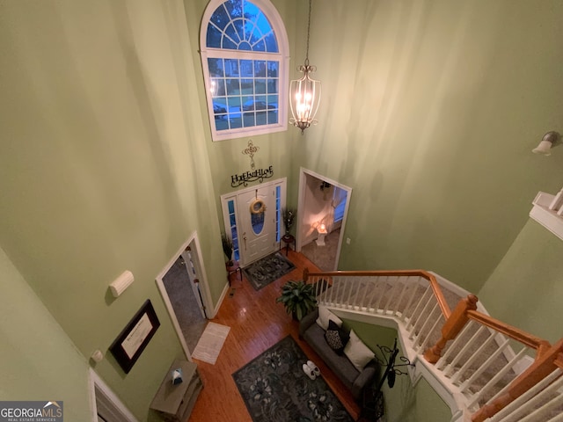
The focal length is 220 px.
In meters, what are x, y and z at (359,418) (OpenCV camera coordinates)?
(1.12, 2.98, 3.21)

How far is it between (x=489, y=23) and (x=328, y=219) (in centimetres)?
528

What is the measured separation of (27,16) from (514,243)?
4729 millimetres

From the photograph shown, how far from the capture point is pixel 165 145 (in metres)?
2.75

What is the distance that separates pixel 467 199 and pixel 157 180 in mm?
3910

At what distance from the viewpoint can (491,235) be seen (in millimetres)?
2793

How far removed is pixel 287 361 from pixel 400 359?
6.94 ft

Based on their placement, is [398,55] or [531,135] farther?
[398,55]

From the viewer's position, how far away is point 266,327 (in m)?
4.53

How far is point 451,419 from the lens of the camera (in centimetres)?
179

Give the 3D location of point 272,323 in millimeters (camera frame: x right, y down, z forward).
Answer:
(-190, 2325, 4590)

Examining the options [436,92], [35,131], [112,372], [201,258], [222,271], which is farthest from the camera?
[222,271]

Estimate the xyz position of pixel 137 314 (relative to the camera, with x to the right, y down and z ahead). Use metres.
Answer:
(-1.59, 1.15, 2.47)

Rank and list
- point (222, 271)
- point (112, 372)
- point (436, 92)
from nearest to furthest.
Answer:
point (112, 372) → point (436, 92) → point (222, 271)

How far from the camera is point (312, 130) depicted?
4.78 metres

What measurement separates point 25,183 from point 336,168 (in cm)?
423

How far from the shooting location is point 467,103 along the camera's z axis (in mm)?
2648

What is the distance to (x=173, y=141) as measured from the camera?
2906 millimetres

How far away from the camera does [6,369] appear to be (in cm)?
111

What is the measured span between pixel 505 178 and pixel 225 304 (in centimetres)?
515

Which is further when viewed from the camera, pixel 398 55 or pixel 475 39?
pixel 398 55

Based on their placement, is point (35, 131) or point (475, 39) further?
point (475, 39)

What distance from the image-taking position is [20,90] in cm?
136
